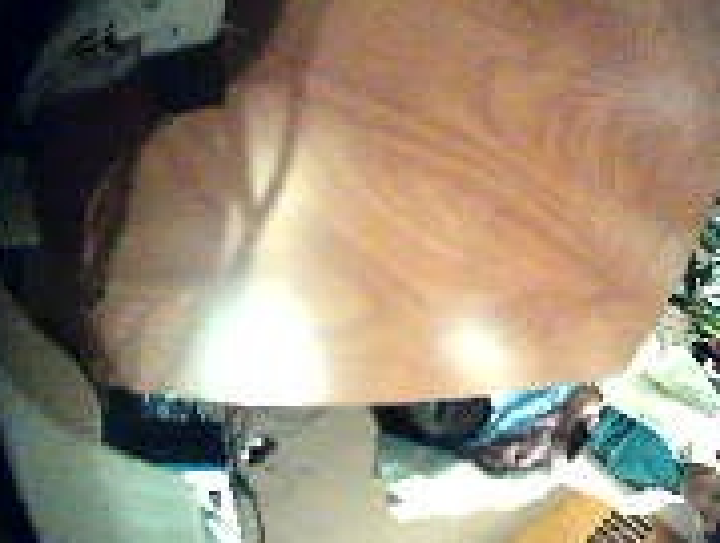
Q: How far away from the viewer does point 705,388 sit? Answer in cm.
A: 38.1 cm from the camera.
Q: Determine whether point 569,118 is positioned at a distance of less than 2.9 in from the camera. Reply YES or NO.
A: NO
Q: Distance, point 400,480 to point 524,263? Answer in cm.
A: 47.3 cm or so.
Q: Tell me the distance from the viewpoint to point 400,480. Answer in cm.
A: Maybe 46.0 cm.
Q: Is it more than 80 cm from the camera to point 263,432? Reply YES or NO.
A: YES
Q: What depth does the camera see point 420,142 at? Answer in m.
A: The depth is 0.111 m.
